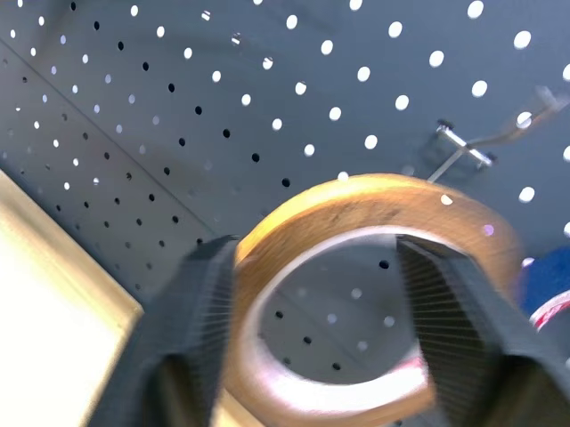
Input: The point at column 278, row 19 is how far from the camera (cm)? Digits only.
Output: 17
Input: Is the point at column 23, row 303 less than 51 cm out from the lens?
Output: Yep.
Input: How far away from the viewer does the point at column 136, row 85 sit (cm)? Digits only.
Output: 22
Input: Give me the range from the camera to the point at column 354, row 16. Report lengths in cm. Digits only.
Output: 16
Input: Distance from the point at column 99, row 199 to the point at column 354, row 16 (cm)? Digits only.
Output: 21
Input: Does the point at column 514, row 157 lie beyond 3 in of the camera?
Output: Yep.
